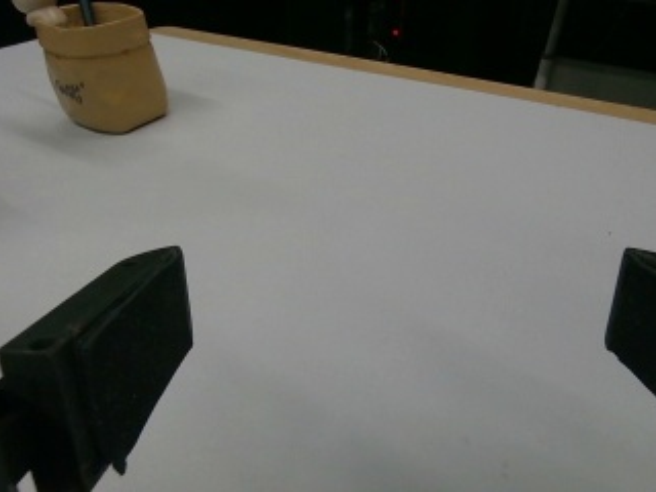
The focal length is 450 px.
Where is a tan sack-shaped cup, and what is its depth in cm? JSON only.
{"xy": [101, 56], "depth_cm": 30.7}
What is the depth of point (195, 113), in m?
0.370
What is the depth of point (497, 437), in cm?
15.4
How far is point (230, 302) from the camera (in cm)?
20.3
